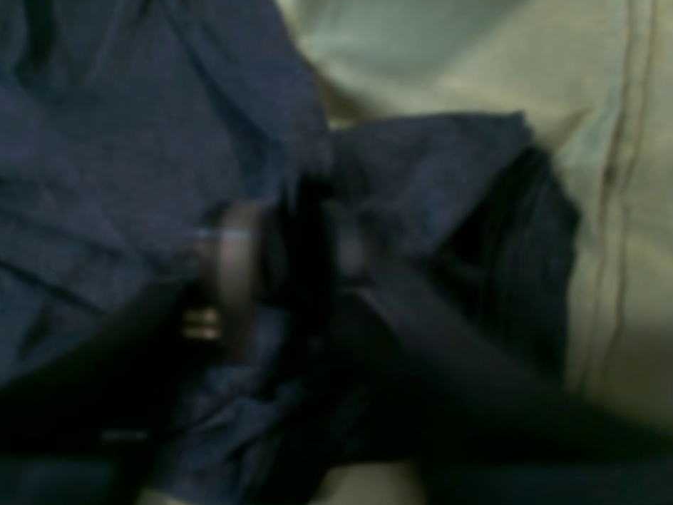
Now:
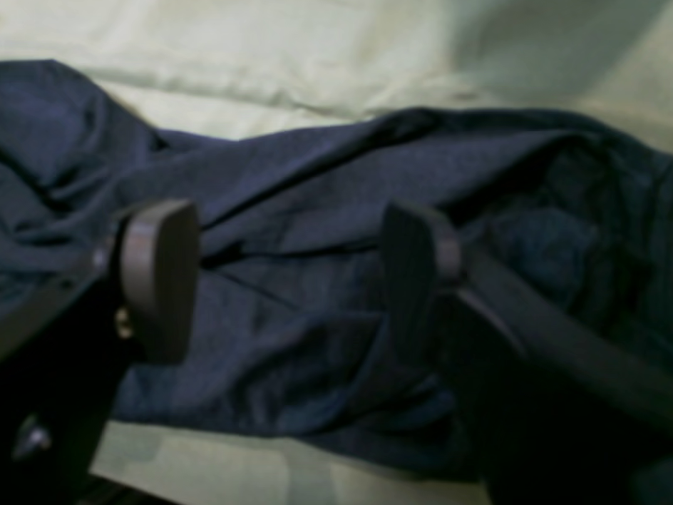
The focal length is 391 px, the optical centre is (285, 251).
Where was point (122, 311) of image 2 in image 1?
on the gripper
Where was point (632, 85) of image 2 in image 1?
[514, 56]
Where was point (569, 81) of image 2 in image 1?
[441, 46]
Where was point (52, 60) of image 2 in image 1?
out of view
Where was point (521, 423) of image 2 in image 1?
on the gripper
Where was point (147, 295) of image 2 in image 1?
on the gripper
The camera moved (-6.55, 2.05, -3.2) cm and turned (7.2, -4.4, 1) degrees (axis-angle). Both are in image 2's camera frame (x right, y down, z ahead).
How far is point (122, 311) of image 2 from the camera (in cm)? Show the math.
Same point in image 1: it moves with the camera, so can't triangulate
Depth by eye ≈ 8.5 cm
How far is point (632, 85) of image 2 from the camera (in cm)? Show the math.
Same point in image 1: (514, 56)
Lens distortion: small
Without the rotation = (514, 56) rotated by (-7.2, 4.4, -1) degrees = (539, 102)
Disparity in x = 539 − 632 = -93 px
Pixels from centre = 539 − 285 = 254 px
Depth = (focal length × move right − pixels from centre × move ahead) ÷ disparity = (391 × (-6.55) − 254 × (-3.2)) ÷ (-93) = (-2561.05 − (-812.8)) ÷ (-93) = -1748.25 ÷ (-93) = 18.8 cm
